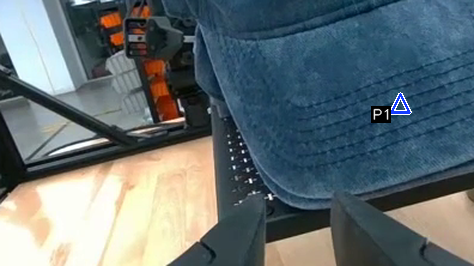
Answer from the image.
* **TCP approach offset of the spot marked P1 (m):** 0.104
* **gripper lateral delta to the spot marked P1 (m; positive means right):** +0.064
